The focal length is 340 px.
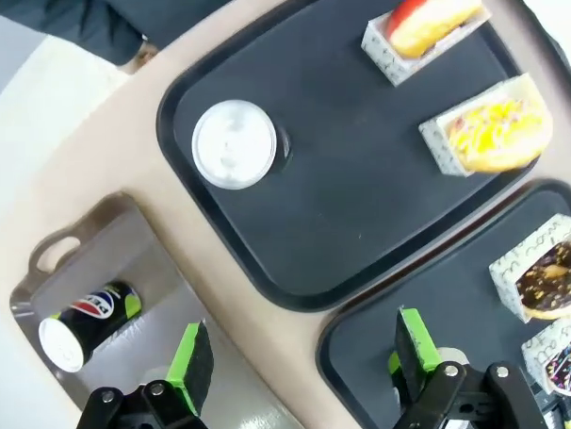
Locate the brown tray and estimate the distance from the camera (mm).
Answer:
[163, 316], 342 mm

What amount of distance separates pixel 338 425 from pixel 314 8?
0.456m

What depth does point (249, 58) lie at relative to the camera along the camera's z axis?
0.970ft

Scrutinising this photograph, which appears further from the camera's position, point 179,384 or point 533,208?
point 533,208

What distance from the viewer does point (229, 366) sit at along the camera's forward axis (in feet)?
1.131

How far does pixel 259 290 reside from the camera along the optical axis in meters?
0.320

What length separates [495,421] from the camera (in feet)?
0.237

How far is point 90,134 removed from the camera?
1.061 ft

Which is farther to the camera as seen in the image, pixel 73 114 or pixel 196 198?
pixel 73 114

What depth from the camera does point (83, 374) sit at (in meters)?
0.372

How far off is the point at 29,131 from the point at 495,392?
1.522 metres

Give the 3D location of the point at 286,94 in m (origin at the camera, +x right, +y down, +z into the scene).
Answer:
(0.001, -0.110, 0.298)

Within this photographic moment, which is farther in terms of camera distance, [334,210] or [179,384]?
[334,210]

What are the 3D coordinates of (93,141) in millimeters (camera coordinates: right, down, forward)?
(-207, -81, 324)

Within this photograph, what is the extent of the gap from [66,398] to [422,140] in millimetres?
588

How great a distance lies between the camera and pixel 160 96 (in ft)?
1.022

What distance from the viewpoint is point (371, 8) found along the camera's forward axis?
0.278m

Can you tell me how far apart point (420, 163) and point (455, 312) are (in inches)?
6.29
